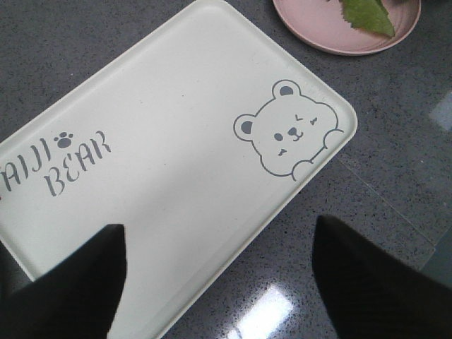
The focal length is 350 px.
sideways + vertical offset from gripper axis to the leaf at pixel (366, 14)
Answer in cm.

Right 20.0 centimeters, up 7.3 centimeters.

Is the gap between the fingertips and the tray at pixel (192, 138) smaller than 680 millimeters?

Yes.

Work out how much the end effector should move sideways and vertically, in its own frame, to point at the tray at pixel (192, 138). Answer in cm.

Left 2.5 centimeters, down 6.0 centimeters.

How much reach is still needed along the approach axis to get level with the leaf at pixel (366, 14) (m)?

0.391 meters.

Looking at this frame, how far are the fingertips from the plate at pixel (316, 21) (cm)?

42.4 centimeters.

